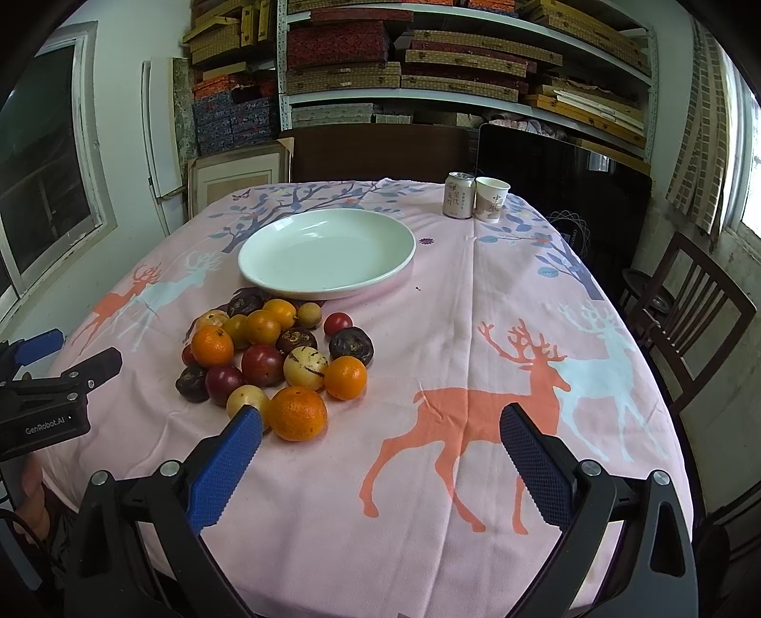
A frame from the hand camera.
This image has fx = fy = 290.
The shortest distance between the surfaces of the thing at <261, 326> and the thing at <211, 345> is 1.7 cm.
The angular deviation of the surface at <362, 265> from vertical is 88 deg.
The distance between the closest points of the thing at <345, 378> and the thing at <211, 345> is 9.6 cm.
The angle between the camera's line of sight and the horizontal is 38 deg.
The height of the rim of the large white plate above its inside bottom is 2.9 cm.
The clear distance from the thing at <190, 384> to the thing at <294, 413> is 8.2 cm.
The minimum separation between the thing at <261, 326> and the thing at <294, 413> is 7.4 cm.
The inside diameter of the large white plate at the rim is 24.4 cm.
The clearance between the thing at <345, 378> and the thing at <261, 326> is 6.7 cm.
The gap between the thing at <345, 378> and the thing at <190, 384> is 11.6 cm.
